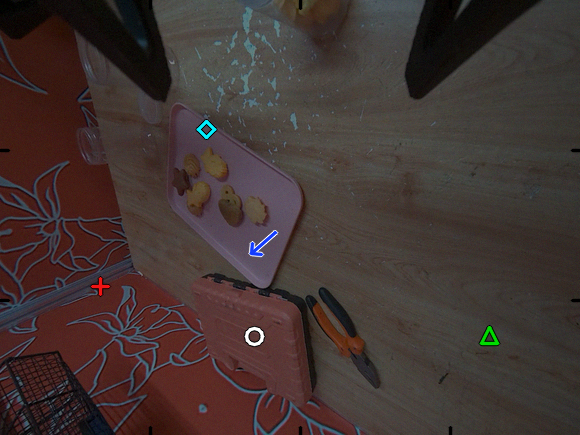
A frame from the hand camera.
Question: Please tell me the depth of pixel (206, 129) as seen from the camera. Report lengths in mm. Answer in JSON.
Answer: {"value_mm": 427}

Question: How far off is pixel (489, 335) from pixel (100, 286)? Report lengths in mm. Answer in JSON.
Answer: {"value_mm": 983}

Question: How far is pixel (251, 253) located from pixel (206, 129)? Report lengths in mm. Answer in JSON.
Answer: {"value_mm": 222}

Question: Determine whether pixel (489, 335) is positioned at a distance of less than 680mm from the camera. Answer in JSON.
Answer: {"value": true}

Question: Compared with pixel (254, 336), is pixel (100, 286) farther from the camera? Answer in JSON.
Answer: {"value": true}

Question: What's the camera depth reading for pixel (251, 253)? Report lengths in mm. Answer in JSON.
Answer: {"value_mm": 461}

